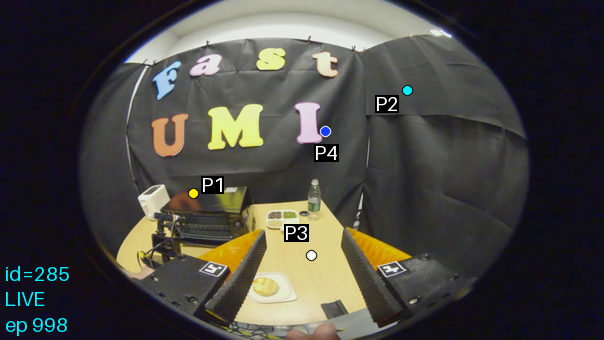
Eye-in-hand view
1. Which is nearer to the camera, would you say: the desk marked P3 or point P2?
the desk marked P3
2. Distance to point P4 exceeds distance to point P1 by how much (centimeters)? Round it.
44 centimetres
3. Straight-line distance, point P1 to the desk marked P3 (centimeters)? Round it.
57 centimetres
